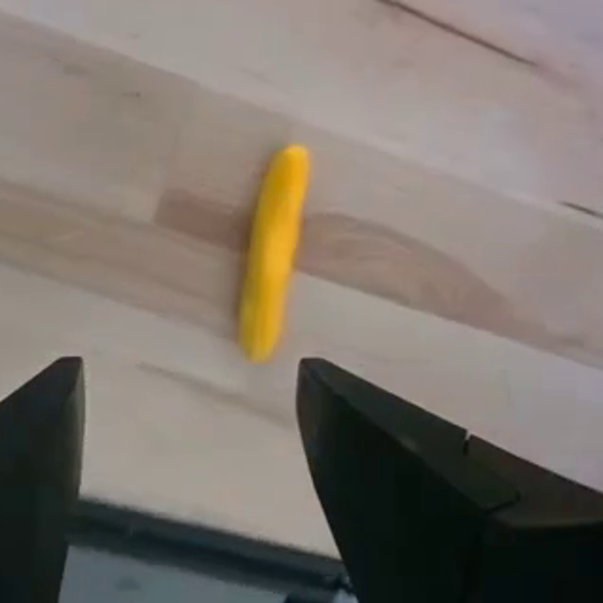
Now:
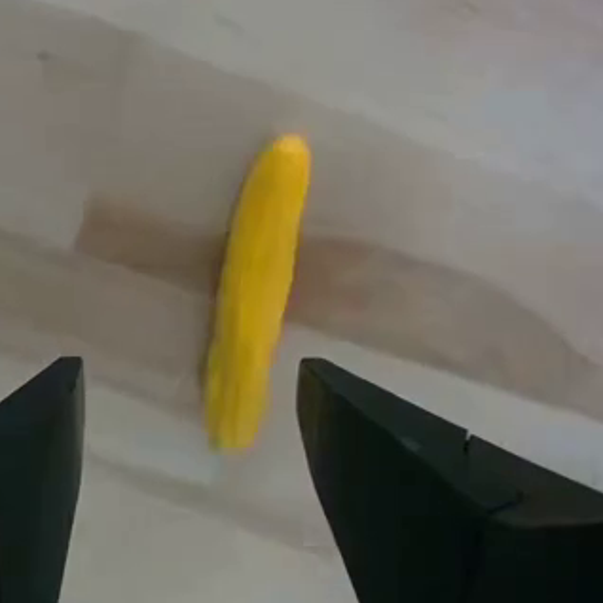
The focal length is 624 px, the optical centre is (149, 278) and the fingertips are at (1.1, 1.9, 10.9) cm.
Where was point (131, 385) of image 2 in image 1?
[188, 315]
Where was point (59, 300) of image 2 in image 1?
[141, 257]
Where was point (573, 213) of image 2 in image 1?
[480, 195]
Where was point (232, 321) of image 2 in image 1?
[257, 271]
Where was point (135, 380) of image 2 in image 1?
[191, 311]
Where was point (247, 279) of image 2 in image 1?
[267, 243]
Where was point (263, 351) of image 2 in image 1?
[278, 292]
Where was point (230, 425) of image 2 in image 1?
[257, 342]
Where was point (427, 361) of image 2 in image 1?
[384, 294]
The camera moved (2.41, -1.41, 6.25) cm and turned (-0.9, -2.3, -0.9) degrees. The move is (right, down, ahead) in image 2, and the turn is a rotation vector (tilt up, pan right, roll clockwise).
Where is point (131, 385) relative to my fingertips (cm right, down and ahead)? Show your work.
Same point in image 1: (188, 315)
Lens distortion: small
Corrected for the turn = (188, 315) rotated by (0.9, 2.3, 0.9) degrees = (213, 306)
Disparity in x = 213 - 131 = 82 px
Pixels from centre = 213 - 149 = 64 px
Depth = (focal length * move right - pixels from centre * move ahead) / disparity = (624 * 2.41 - 64 * 6.25) / 82 = (1503.84 - 400) / 82 = 1103.84 / 82 = 13.5 cm
Right of the camera = (x - centre x) * depth / focal length = (131 - 149) * 13.5 / 624 = -0.4 cm
Down from the camera = (y - centre y) * depth / focal length = (385 - 278) * 13.5 / 624 = 2.3 cm
Offset = (right, down, depth) - fingertips = (-0.4, 2.3, 13.5) - (1.1, 1.9, 10.9) = (-1.5, 0.4, 2.6) cm
Is that point where the fingertips would close? no
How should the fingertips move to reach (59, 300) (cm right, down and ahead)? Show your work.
Same point in image 1: (141, 257)
Lens distortion: small
Corrected for the turn = (141, 257) rotated by (0.9, 2.3, 0.9) degrees = (166, 247)
Disparity in x = 166 - 59 = 107 px
Pixels from centre = 166 - 149 = 17 px
Depth = (focal length * move right - pixels from centre * move ahead) / disparity = (624 * 2.41 - 17 * 6.25) / 107 = (1503.84 - 106.25) / 107 = 1397.59 / 107 = 13.1 cm
Right of the camera = (x - centre x) * depth / focal length = (59 - 149) * 13.1 / 624 = -1.9 cm
Down from the camera = (y - centre y) * depth / focal length = (300 - 278) * 13.1 / 624 = 0.5 cm
Offset = (right, down, depth) - fingertips = (-1.9, 0.5, 13.1) - (1.1, 1.9, 10.9) = (-3.0, -1.4, 2.2) cm
Is that point where the fingertips would close? no
